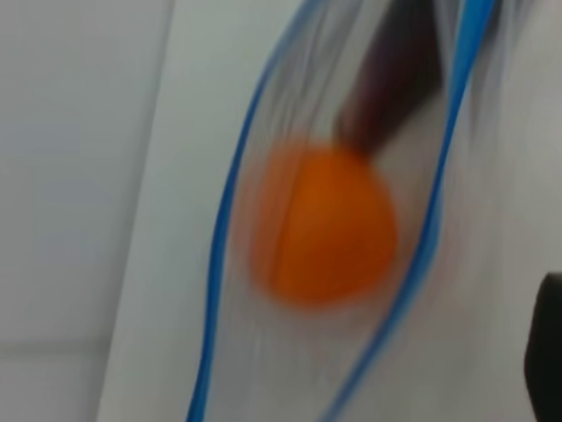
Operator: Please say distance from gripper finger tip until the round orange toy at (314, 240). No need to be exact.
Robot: 271 mm.
